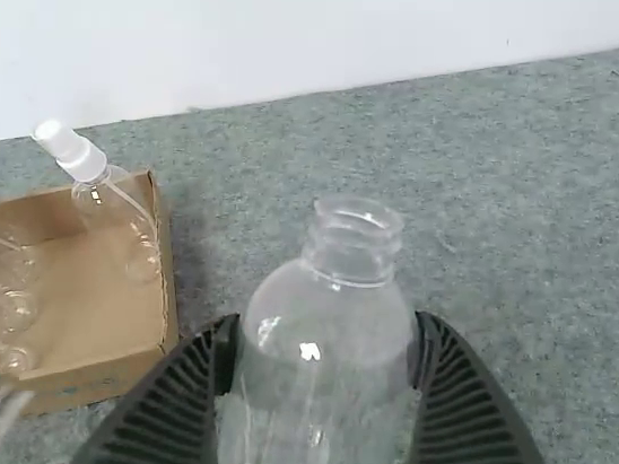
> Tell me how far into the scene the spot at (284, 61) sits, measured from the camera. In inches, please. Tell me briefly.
Depth: 20.1 in.
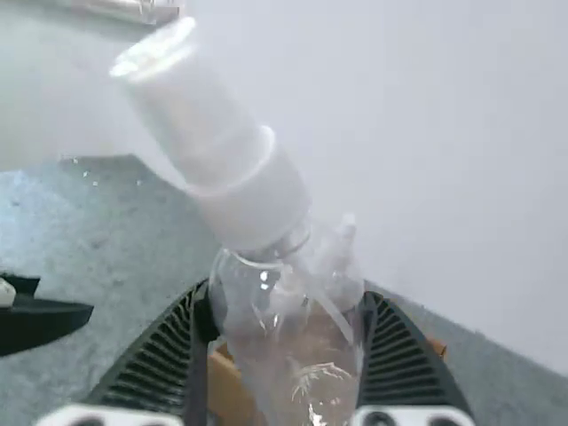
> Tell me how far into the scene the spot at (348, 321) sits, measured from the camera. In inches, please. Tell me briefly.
Depth: 4.4 in.
